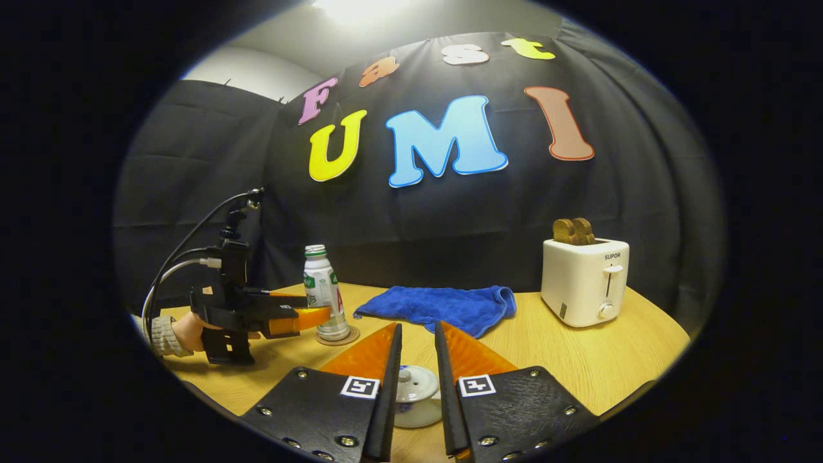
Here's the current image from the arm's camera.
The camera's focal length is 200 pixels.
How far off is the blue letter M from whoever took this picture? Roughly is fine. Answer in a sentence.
The blue letter M sits about 20 inches away.
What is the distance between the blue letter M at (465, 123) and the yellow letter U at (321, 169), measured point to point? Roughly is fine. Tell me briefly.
About 22 inches apart.
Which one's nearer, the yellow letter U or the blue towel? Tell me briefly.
The blue towel, I think.
